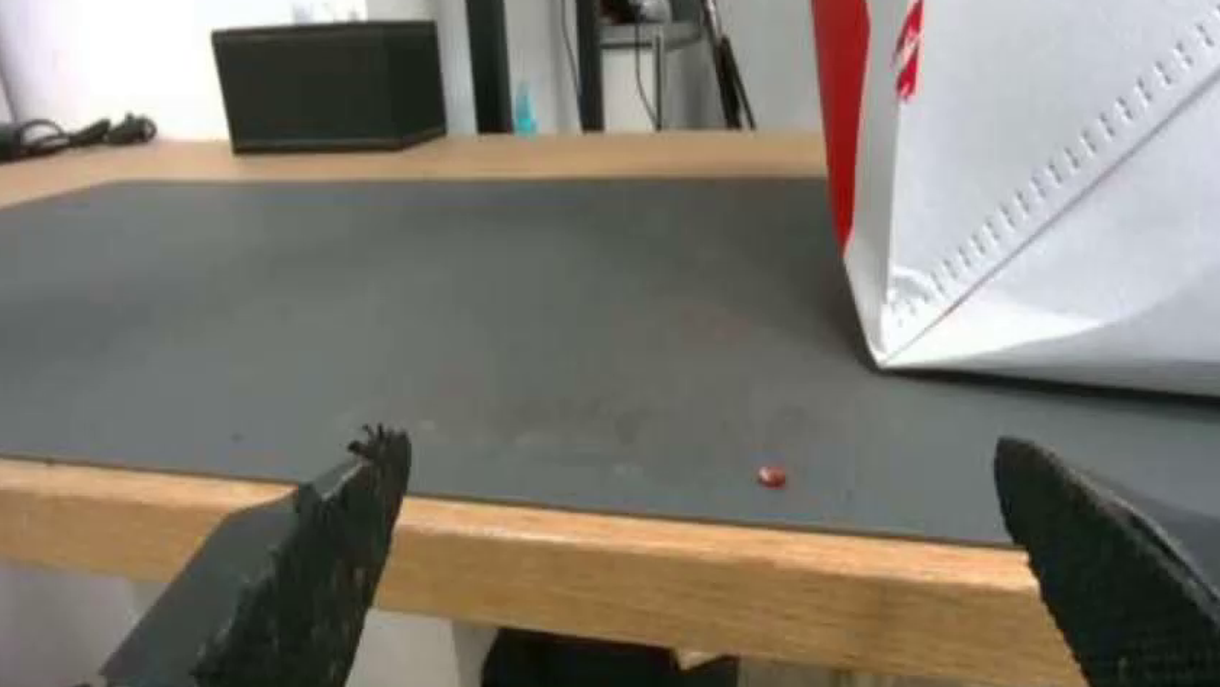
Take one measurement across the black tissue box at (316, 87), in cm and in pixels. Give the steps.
Actual size ≈ 22.7 cm
Edges: (223, 93), (440, 81)
Size in pixels = √((440 − 223)² + (93 − 81)²) = 217 px
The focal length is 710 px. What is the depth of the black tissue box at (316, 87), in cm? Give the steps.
Depth = focal length × actual size / size in pixels = 710 × 22.7 / 217 = 74.3 cm
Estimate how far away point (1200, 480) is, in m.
0.211
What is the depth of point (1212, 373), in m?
0.225
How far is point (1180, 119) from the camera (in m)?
0.210
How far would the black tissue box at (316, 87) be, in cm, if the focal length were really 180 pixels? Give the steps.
Depth = focal length × actual size / size in pixels = 180 × 22.7 / 217 = 18.8 cm
